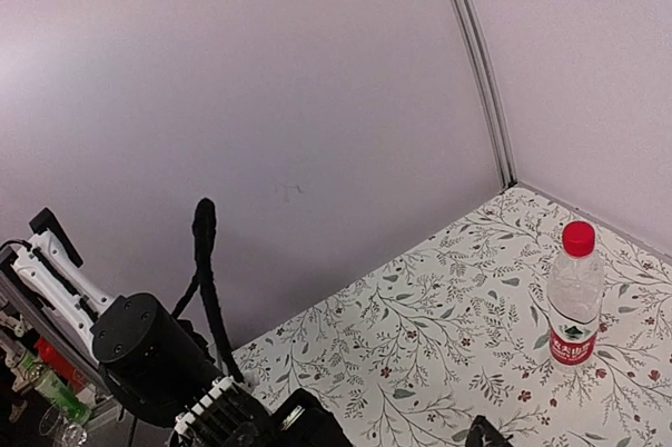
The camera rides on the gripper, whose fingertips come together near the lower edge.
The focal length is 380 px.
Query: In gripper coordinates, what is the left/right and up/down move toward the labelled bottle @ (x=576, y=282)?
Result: right: 21.1 cm and down: 8.4 cm
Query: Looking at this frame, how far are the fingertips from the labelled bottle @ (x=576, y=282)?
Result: 31.3 cm
